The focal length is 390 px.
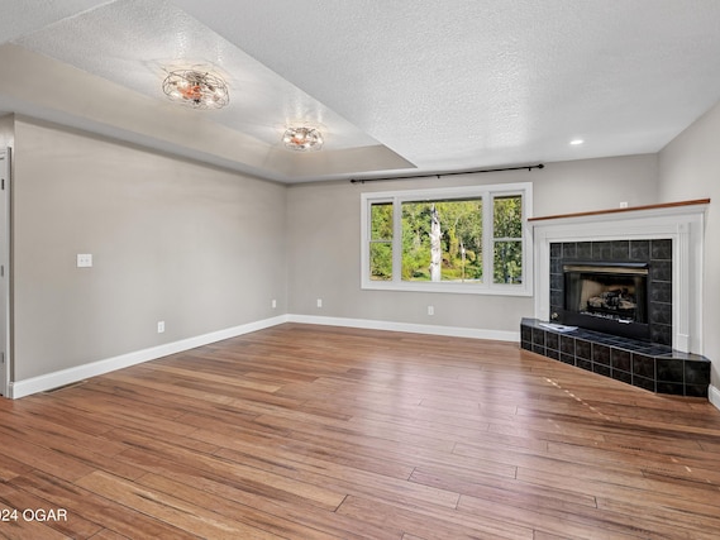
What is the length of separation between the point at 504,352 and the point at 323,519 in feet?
11.4

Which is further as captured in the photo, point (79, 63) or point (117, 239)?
point (117, 239)

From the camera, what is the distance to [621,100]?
2.94 m

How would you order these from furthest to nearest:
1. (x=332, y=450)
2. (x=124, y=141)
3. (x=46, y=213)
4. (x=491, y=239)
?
1. (x=491, y=239)
2. (x=124, y=141)
3. (x=46, y=213)
4. (x=332, y=450)

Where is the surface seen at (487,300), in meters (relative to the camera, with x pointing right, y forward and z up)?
(1.81, 5.38, -0.43)

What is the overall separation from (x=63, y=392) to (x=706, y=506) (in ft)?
14.7

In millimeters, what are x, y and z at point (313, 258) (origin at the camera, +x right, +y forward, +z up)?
(-780, 6574, 192)

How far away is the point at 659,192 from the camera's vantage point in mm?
4385

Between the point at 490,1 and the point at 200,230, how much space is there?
4287 millimetres

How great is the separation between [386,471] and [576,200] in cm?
430

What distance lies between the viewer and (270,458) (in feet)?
7.51

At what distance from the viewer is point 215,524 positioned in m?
1.73

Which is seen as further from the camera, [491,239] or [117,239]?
[491,239]

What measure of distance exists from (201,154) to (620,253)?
4855 millimetres

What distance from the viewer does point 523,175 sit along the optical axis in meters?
5.15

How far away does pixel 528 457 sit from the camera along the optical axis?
2.23 metres

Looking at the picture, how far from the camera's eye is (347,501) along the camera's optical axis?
6.16ft

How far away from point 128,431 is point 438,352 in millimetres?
3223

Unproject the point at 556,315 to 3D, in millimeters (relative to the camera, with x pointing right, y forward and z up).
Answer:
(2452, 4709, -568)

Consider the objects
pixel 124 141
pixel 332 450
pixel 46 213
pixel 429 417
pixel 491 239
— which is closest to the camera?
pixel 332 450

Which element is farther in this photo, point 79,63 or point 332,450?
point 79,63

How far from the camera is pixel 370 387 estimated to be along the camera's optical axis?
137 inches

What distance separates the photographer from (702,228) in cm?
318
